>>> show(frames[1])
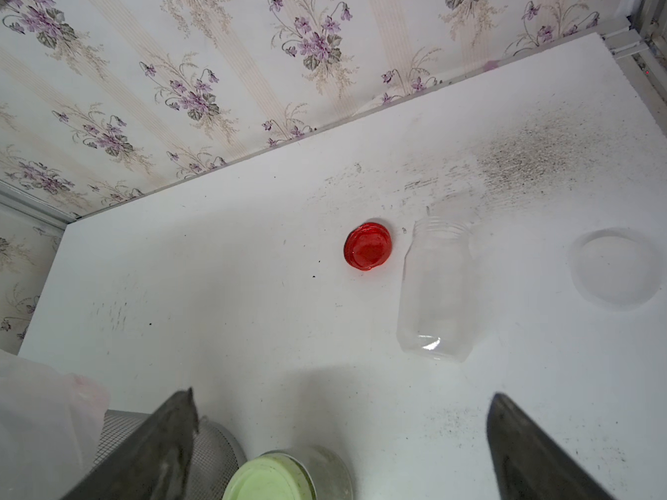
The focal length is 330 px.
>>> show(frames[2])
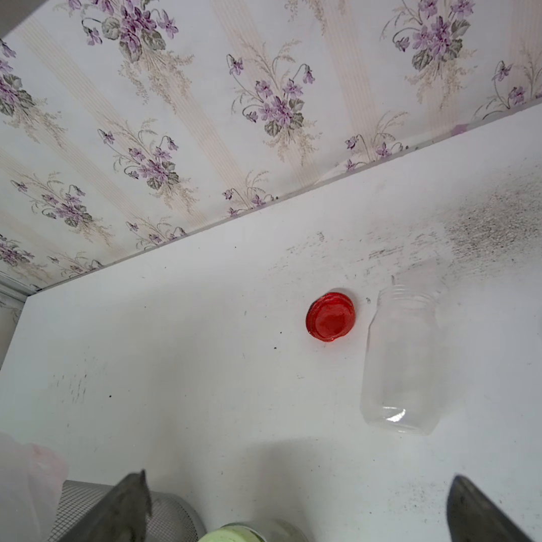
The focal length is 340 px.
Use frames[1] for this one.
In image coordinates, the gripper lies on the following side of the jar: left.
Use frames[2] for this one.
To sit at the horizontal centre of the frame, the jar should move left.
